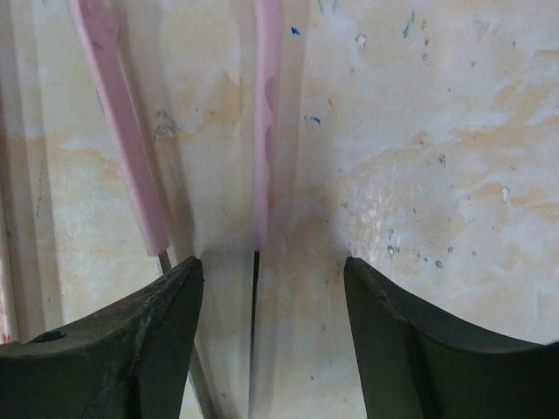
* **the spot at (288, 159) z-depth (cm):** 14.9
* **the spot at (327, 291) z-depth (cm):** 15.4
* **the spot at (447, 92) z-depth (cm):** 14.8
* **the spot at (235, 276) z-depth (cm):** 15.3
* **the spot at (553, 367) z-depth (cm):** 4.1
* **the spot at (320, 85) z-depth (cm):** 14.6
